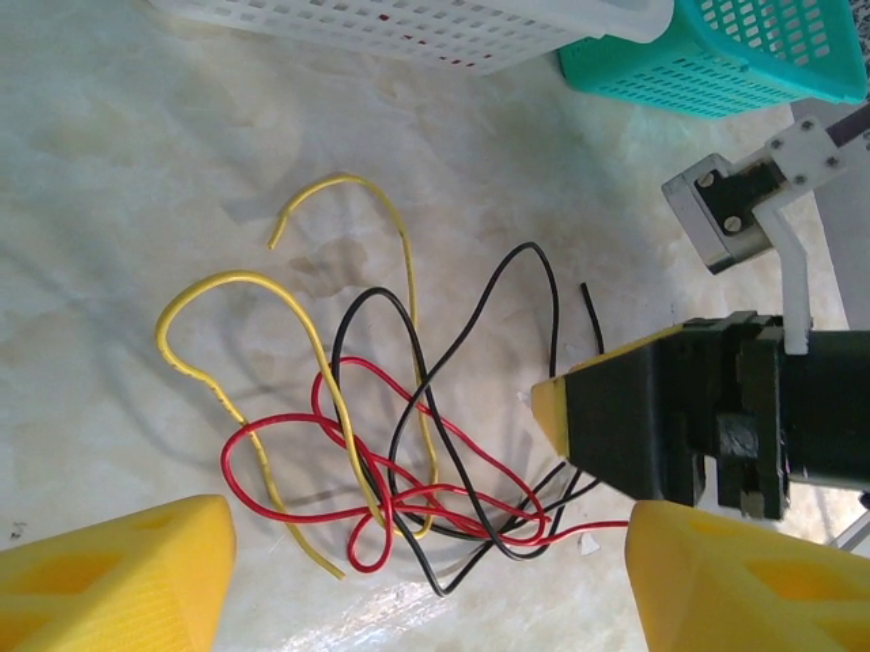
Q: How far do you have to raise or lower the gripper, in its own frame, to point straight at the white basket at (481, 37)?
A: Up 8.7 cm
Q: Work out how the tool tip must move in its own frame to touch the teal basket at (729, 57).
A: Right 16.3 cm, up 7.9 cm, forward 25.6 cm
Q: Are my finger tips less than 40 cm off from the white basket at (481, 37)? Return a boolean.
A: True
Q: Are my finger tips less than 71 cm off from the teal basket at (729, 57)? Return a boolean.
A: True
